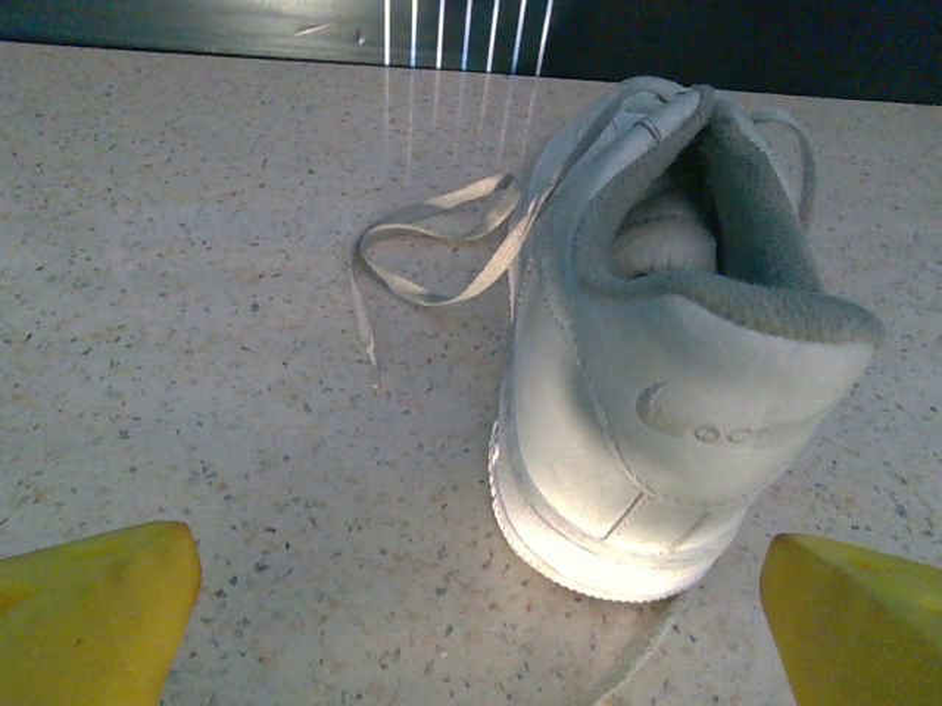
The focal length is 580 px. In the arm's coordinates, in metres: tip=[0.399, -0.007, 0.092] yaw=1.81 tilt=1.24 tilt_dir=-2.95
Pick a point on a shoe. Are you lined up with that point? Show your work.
Shoe: pixel (682, 356)
Where the gripper would land if lowered vertically: (443, 690)
Gap right in the picture ~ 0.033 m
Gap up in the picture ~ 0.031 m
Picture right, in the arm's axes = (cos(yaw), sin(yaw)) = (cos(1.81), sin(1.81)) = (-0.237, 0.972)
Picture up, in the arm's axes = (-sin(yaw), cos(yaw)) = (-0.972, -0.237)
Move = gap right * picture right + gap up * picture up = 0.033 * (-0.237, 0.972) + 0.031 * (-0.972, -0.237) = (-0.038, 0.025) m
Goal = tip + move = (0.399, -0.007) + (-0.038, 0.025) = (0.361, 0.018) m
Length of the move = sqrt((-0.038)**2 + 0.025**2) = 0.045 m
Lined up (within 0.02 m)? 0.045 >= 0.02, so no
